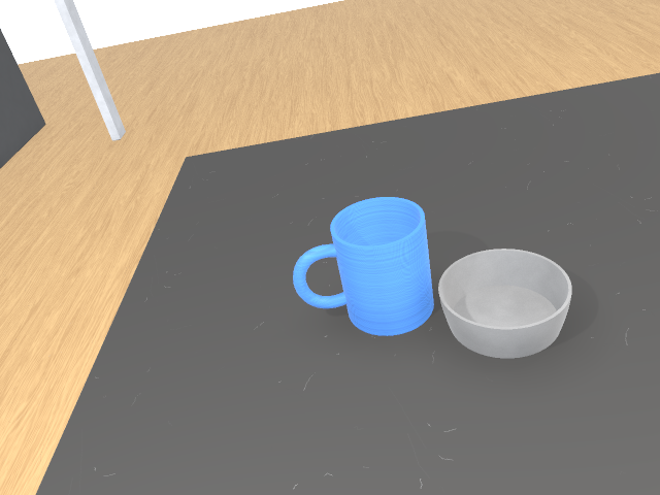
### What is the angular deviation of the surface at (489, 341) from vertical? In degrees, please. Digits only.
10

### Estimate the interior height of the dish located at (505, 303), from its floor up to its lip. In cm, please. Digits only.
3

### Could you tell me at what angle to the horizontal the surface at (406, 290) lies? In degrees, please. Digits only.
90

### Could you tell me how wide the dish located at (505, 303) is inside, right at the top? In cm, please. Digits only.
9

